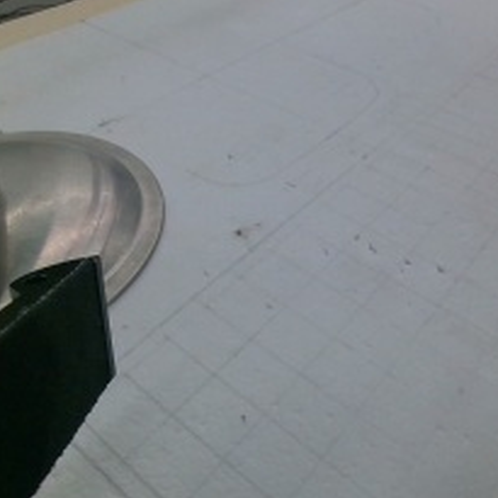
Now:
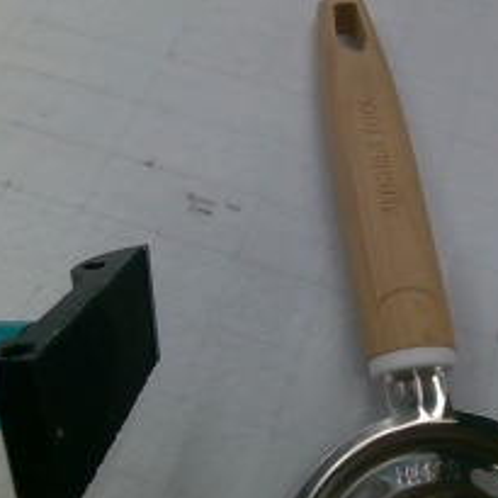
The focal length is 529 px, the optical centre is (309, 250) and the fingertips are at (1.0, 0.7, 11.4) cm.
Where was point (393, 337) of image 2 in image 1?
out of view
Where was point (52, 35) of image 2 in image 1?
[447, 116]
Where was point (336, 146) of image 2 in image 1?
out of view
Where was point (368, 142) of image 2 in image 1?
out of view
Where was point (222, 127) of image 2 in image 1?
out of view
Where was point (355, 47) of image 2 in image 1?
out of view
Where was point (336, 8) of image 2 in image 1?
out of view
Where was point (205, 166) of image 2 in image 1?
out of view
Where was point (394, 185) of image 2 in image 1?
out of view
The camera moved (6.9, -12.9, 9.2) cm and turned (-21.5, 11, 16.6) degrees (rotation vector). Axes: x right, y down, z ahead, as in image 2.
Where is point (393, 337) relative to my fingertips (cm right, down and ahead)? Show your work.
In image 1: out of view, so can't triangulate
Depth by eye ≈ 11.8 cm
Right of the camera = (x - centre x) × depth / focal length = (393 - 309) × 11.8 / 529 = 1.9 cm
Down from the camera = (y - centre y) × depth / focal length = (337 - 250) × 11.8 / 529 = 1.9 cm
From the fingertips = (right, down, depth) - fingertips = (1.9, 1.9, 11.8) - (1.0, 0.7, 11.4) = (0.9, 1.2, 0.4) cm
Would the fingertips close on that exact spot? maybe
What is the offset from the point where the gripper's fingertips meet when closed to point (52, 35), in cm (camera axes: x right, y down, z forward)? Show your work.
In image 1: (447, 116)
Lens distortion: small
Corrected for the turn = (447, 116) rotated by (21.5, -11, -16.6) degrees = (276, -148)
Shift in x = 276 - 52 = 224 px
Pixels from centre = 276 - 309 = -33 px
Depth = (focal length × move right - pixels from centre × move ahead) / shift = (529 × 6.9 - (-33) × 9.2) / 224 = (3650.1 - (-303.6)) / 224 = 3953.7 / 224 = 17.7 cm
Right of the camera = (x - centre x) × depth / focal length = (52 - 309) × 17.7 / 529 = -8.6 cm
Down from the camera = (y - centre y) × depth / focal length = (35 - 250) × 17.7 / 529 = -7.2 cm
From the fingertips = (right, down, depth) - fingertips = (-8.6, -7.2, 17.7) - (1.0, 0.7, 11.4) = (-9.6, -7.9, 6.3) cm
Would the fingertips close on that exact spot? no
